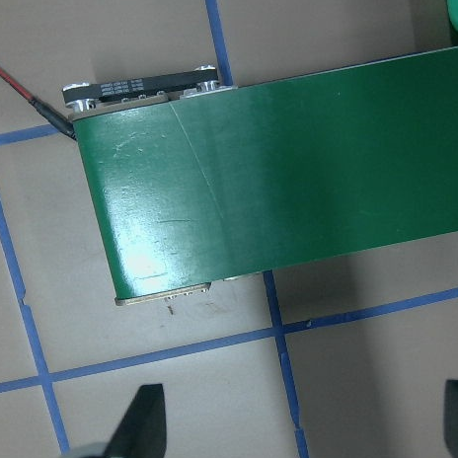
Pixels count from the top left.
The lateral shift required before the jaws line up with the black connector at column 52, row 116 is 210 millimeters to the left.
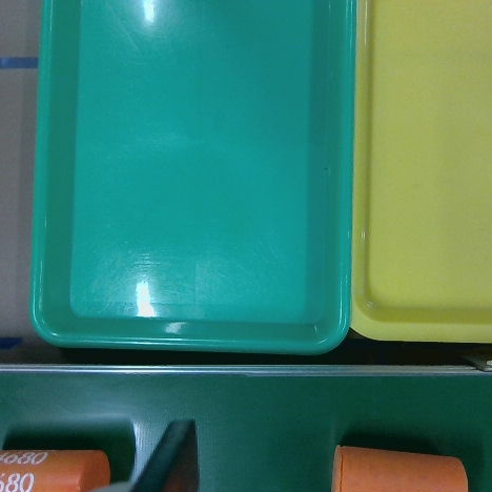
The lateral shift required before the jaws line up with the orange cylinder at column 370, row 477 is 28 millimeters to the right.
